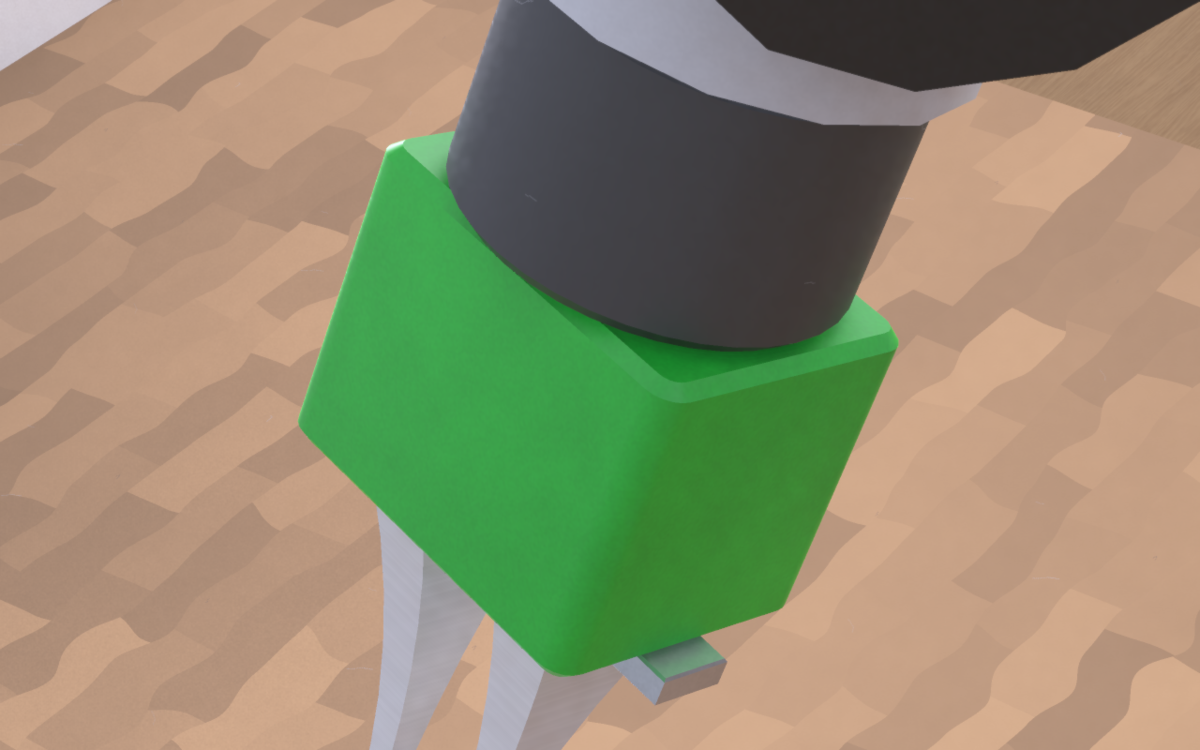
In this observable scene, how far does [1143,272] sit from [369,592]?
1.074 feet

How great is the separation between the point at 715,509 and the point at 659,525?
13 millimetres

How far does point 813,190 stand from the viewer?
20.11 inches

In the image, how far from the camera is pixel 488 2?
1430mm

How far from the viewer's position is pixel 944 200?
1.29 metres

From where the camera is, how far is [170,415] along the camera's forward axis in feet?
3.97

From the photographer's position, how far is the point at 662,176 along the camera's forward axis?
506mm

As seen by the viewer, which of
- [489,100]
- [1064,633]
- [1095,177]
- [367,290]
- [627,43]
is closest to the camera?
[627,43]

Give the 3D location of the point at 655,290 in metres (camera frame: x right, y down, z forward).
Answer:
(0.009, -0.013, 0.516)

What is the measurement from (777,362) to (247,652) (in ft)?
1.96

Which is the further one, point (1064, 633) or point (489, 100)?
point (1064, 633)

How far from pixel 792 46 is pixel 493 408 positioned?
0.10 m

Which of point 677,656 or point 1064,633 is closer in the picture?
point 677,656

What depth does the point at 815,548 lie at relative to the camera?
113.0 centimetres

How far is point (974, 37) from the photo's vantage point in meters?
0.47

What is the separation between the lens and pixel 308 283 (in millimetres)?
1271

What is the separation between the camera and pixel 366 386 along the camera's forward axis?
56.4cm

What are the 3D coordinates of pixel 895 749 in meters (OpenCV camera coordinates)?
(0.093, 0.118, 1.050)

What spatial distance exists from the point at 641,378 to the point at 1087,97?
2.52m

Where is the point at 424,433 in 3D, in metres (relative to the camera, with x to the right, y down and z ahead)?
(-0.029, 0.010, 0.555)

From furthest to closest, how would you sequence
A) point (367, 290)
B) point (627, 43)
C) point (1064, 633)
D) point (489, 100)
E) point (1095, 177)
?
point (1095, 177) > point (1064, 633) > point (367, 290) > point (489, 100) > point (627, 43)

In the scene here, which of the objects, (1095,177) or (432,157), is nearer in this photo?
(432,157)

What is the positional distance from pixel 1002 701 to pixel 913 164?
12.26 inches
